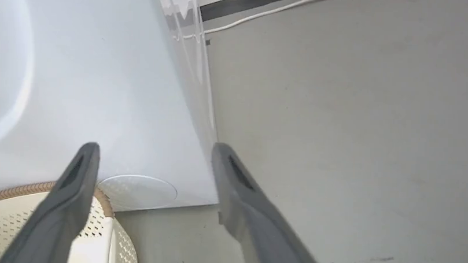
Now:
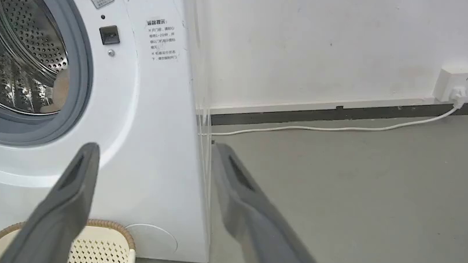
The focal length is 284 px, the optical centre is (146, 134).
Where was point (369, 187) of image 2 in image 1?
[427, 59]
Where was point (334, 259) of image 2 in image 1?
[393, 166]
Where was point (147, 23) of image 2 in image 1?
out of view
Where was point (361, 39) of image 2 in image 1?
out of view
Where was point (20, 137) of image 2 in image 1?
out of view
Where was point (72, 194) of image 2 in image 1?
on the gripper
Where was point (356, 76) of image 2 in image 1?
out of view
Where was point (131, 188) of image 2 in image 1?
[84, 132]
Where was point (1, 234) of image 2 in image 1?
out of view
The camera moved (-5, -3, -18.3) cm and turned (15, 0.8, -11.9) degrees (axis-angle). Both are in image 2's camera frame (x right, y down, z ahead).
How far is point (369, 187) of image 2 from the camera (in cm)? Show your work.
Same point in image 1: (427, 59)
Lens distortion: too large to triangulate
Estimated depth ~ 66.6 cm
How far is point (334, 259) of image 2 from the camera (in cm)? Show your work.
Same point in image 1: (393, 166)
Lens distortion: too large to triangulate
Estimated depth ~ 54.6 cm
